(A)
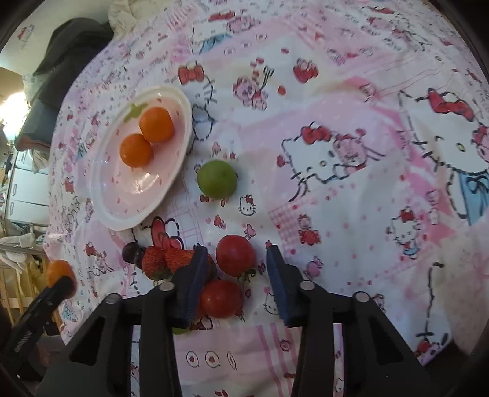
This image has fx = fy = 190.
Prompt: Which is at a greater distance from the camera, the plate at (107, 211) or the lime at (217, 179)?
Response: It's the plate.

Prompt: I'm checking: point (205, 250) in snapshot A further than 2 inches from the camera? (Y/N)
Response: Y

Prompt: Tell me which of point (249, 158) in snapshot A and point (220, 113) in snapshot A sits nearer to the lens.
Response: Point (249, 158) in snapshot A is nearer.

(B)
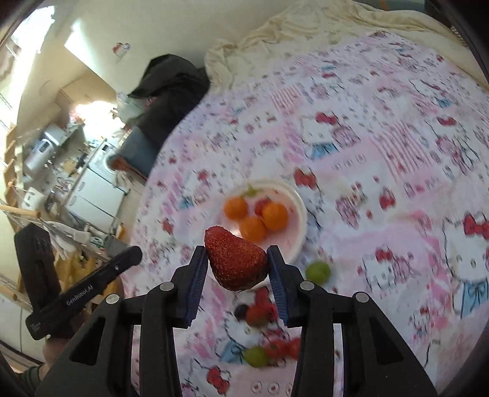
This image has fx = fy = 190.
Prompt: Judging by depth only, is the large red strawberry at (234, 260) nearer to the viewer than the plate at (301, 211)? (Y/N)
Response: Y

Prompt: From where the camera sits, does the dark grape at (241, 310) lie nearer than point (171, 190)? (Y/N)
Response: Y

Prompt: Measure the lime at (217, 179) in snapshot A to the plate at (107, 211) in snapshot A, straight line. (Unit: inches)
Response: Somewhere around 6.8 inches.

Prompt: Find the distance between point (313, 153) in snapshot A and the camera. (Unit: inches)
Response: Its depth is about 5.0 inches.

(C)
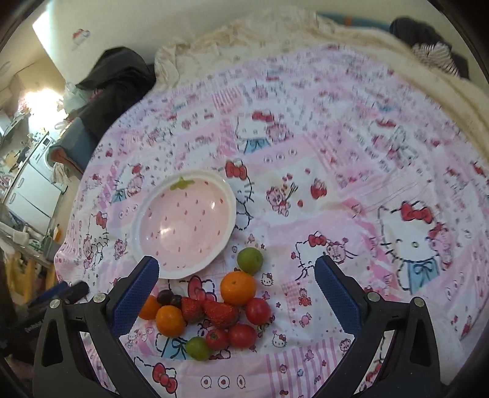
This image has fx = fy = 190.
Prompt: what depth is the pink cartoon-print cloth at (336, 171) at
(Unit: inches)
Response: It's about 9.9 inches away.

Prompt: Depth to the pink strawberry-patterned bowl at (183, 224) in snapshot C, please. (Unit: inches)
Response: 12.3 inches, roughly.

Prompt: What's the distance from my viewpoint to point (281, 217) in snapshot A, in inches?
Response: Depth: 5.2 inches.

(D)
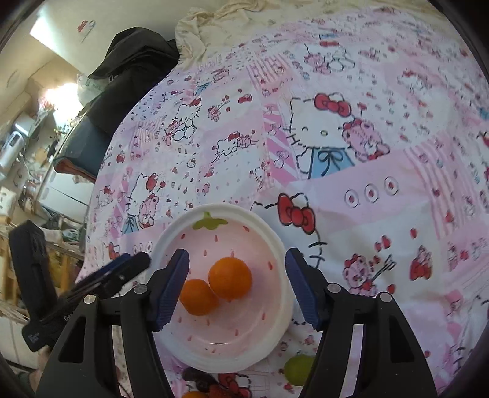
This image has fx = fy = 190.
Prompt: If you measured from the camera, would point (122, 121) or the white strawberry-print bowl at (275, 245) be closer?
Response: That's the white strawberry-print bowl at (275, 245).

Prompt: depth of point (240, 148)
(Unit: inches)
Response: Its depth is about 10.0 inches.

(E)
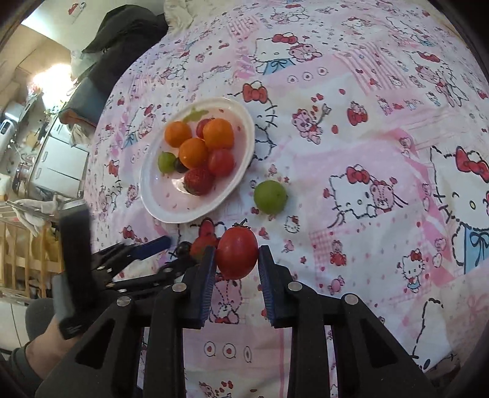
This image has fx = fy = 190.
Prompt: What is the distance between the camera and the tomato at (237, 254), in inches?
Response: Depth: 4.5 inches.

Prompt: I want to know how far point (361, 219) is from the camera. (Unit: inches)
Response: Approximately 5.2 inches.

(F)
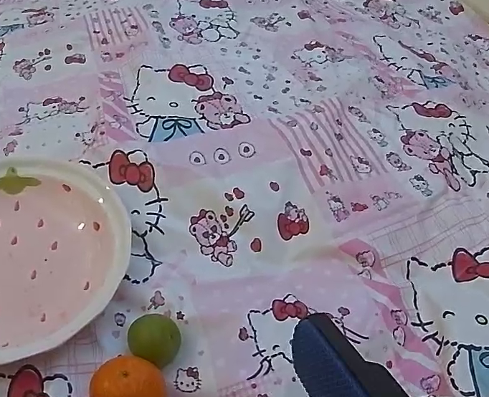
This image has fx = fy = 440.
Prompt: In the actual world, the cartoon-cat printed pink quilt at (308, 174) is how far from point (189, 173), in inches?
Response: About 3.9 inches, straight-line.

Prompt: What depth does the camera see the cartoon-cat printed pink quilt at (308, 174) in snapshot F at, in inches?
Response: It's about 14.4 inches away.

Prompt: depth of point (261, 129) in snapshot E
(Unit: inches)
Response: Roughly 8.7 inches.

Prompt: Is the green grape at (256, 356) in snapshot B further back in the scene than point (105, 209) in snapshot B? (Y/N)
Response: N

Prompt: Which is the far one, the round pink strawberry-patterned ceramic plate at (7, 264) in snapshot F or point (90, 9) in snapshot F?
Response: Point (90, 9) in snapshot F.

